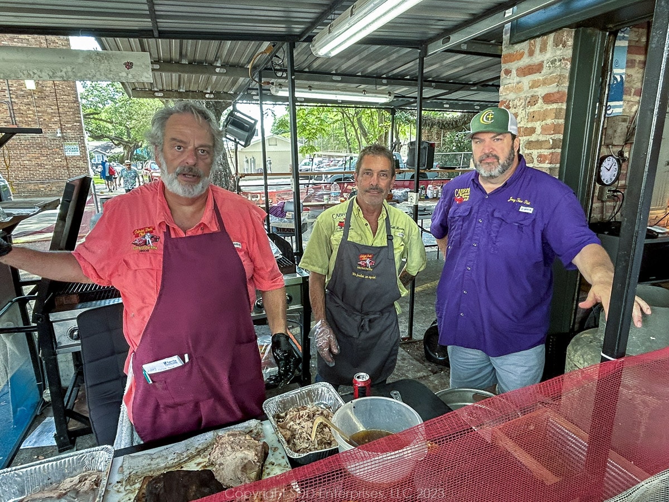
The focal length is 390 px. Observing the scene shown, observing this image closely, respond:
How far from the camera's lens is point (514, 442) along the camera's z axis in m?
0.93

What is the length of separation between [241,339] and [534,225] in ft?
5.25

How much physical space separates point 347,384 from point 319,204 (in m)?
5.92

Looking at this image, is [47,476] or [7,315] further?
[7,315]

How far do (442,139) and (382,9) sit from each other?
2070 centimetres

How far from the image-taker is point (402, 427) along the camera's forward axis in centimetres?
123

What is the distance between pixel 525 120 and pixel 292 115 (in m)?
1.96

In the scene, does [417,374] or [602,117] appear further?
[417,374]

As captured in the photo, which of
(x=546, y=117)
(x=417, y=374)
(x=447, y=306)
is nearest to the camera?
(x=447, y=306)

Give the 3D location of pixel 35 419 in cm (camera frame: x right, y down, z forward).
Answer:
(-243, 137, 317)

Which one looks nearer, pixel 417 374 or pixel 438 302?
pixel 438 302

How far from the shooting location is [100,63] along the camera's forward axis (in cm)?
292

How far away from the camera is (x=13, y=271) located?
3.25 meters

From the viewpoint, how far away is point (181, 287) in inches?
61.6

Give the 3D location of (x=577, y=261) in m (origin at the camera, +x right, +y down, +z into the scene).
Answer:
(1.17, 0.05, 1.88)

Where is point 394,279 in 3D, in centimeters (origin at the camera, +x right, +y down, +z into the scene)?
(38, 18, 248)

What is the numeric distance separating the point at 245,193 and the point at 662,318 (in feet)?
26.0

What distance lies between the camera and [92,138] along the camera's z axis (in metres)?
34.9

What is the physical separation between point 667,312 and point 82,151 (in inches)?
761

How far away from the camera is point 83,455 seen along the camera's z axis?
1156 mm

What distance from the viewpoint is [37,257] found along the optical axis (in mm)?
1594

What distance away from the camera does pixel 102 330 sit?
7.06ft

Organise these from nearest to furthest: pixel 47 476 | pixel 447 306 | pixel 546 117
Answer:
pixel 47 476 → pixel 447 306 → pixel 546 117
